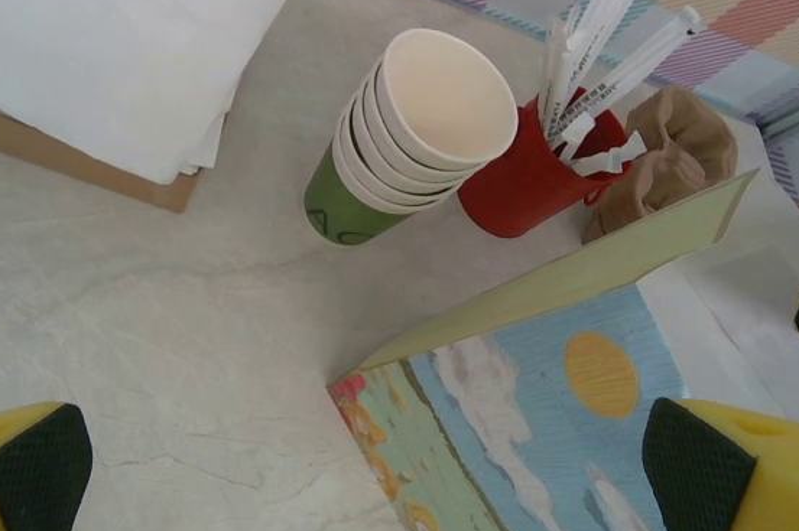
Query: How far in the gripper's pointing direction does the red cup at [522, 179] lie beyond the fingertips? Use inches.
Result: 14 inches
Query: right of the claw: the napkins at [67, 13]? Yes or no?
Result: No
Query: Robot, is the paper bag at [543, 417] under 3 inches from your finger tips? Yes or no?
Result: No
